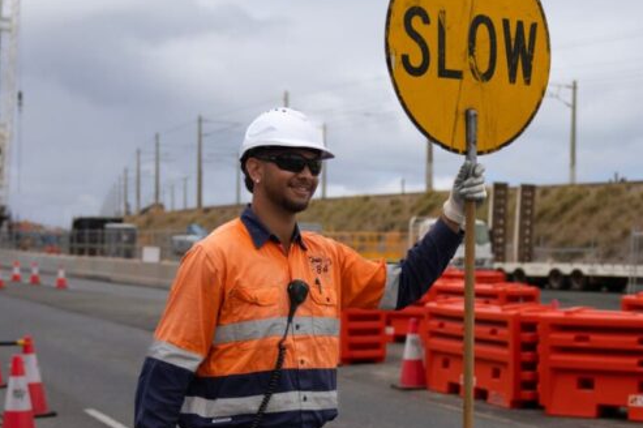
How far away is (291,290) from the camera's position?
11.8 feet

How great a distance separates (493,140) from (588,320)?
7953 mm

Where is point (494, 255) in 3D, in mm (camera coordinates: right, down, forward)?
(6767, 1586, 45161)

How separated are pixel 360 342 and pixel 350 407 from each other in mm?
4616

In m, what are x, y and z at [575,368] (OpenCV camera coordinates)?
(2.57, 1.56, 11.57)

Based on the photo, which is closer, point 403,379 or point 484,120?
point 484,120

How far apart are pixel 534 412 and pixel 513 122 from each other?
8.45 m

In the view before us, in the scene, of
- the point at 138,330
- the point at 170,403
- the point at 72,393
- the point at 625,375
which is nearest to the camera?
the point at 170,403

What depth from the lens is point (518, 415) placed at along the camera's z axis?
38.6 feet

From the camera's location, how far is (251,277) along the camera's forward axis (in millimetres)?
3587

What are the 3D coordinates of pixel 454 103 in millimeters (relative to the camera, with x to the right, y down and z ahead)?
(444, -367, 3895)

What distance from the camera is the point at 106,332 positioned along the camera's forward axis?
21.9 m

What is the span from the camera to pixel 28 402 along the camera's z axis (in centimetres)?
1038

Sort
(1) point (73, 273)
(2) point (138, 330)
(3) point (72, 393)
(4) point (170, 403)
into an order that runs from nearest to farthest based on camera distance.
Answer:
(4) point (170, 403) → (3) point (72, 393) → (2) point (138, 330) → (1) point (73, 273)

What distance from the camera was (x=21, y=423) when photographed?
10233 mm

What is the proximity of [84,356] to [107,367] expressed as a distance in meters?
1.40

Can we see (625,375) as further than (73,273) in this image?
No

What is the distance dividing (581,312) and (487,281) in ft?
25.9

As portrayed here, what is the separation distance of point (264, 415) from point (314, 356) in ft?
0.87

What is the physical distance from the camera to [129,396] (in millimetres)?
13504

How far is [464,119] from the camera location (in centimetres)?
391

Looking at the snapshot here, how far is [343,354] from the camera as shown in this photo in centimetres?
1704

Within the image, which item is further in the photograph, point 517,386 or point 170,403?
point 517,386
